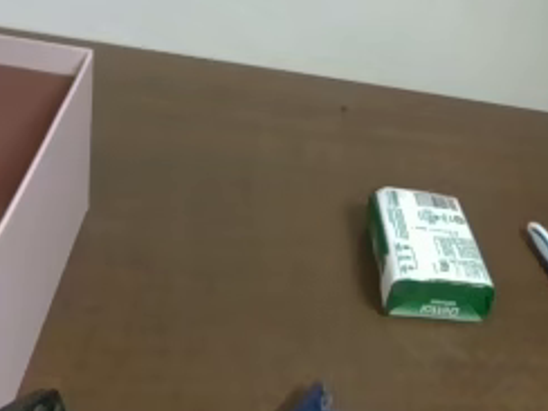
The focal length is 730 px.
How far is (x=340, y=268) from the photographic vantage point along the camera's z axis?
41.1cm

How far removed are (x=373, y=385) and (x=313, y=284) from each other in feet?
0.24

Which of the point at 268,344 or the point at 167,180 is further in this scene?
the point at 167,180

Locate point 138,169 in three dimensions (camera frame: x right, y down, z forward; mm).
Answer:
(-79, -22, 464)

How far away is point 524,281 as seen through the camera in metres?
0.42

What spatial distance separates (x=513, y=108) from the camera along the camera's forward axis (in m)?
0.65

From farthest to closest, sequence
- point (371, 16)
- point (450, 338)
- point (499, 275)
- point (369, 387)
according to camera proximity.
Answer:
point (371, 16) → point (499, 275) → point (450, 338) → point (369, 387)

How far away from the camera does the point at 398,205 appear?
0.42m

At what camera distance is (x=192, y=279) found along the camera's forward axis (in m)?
0.39

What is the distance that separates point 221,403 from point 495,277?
188 mm

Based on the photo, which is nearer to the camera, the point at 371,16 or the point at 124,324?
the point at 124,324

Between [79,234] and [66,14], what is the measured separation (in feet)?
0.87

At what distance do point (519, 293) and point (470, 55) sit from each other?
0.28m

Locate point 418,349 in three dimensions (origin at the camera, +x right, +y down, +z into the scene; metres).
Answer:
(0.073, 0.072, 0.364)

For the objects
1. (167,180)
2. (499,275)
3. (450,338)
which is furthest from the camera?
(167,180)

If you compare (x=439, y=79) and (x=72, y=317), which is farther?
(x=439, y=79)

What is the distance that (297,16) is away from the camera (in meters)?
0.60

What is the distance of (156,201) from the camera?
0.44m

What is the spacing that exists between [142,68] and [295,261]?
24.7cm

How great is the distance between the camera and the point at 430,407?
334mm

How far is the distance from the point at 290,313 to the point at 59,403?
10.75 inches

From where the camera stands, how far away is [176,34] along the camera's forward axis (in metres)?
0.61

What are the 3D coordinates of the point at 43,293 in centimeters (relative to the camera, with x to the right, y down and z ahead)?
(-9.6, 3.7, 34.0)
